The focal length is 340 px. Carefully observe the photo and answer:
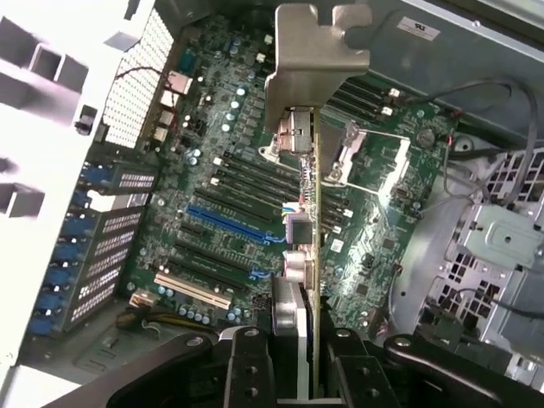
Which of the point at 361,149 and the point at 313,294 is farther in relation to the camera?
the point at 361,149

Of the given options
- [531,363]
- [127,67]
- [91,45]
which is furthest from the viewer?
[91,45]

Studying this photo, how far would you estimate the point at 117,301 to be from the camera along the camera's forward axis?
0.365 m

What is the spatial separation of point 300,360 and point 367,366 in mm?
33

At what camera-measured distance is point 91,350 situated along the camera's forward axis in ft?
0.893

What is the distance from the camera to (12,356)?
22.6 cm

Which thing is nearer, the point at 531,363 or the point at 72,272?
the point at 72,272

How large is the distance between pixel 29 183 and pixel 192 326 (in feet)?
0.801

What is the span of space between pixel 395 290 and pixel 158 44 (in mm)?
355

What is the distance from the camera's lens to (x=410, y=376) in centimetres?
9.5

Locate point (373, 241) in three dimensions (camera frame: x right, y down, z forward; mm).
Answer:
(113, 42, 378)

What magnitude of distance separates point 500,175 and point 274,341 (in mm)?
371

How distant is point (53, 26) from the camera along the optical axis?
37.6cm

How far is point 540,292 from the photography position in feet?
1.012

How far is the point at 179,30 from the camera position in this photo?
1.049 ft

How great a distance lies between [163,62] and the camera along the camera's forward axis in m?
0.319

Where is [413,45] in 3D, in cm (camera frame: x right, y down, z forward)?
(11.9, -13.4, 28.6)

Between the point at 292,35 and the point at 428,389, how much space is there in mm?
103

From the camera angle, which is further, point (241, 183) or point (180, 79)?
point (241, 183)

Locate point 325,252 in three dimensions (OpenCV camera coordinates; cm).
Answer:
(6.0, 5.4, 37.7)

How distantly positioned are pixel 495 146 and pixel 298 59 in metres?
0.398

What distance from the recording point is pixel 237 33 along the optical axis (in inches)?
14.25

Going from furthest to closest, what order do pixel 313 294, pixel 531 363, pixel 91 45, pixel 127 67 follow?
pixel 91 45
pixel 531 363
pixel 127 67
pixel 313 294
